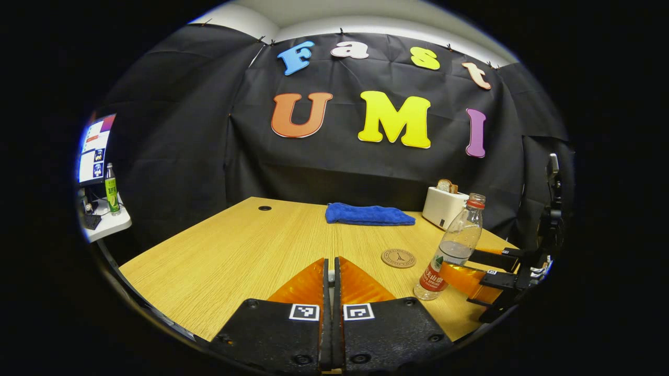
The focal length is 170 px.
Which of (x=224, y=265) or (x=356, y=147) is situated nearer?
(x=224, y=265)

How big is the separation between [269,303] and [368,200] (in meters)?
0.660

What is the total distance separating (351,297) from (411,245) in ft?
1.265

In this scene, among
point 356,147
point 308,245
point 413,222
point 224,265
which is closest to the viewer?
point 224,265

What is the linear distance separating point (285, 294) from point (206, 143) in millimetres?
858

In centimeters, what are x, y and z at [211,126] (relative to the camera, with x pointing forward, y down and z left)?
(60.6, -36.6, 62.0)

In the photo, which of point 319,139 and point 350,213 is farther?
point 319,139

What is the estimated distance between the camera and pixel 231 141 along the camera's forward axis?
2.389ft

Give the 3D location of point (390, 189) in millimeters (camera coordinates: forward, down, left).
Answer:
(679, -2, -240)

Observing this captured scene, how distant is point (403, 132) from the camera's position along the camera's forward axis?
64.0 cm

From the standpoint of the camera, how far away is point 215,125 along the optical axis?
63.0 cm

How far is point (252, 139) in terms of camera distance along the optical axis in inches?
28.45

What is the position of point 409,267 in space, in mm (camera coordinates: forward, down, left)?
(291, 188, -161)

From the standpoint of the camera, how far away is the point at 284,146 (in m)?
0.716

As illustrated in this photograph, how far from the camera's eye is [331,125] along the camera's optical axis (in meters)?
0.689

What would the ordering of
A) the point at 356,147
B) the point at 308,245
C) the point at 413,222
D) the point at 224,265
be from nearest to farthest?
the point at 224,265, the point at 308,245, the point at 413,222, the point at 356,147

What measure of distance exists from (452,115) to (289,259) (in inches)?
36.85

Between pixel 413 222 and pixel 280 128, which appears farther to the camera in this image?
pixel 280 128

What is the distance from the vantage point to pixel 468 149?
0.579 meters

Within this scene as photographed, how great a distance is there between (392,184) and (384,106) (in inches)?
15.95

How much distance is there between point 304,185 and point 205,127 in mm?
621

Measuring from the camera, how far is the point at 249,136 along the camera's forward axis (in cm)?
72.2

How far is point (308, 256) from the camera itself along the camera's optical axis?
1.056 feet
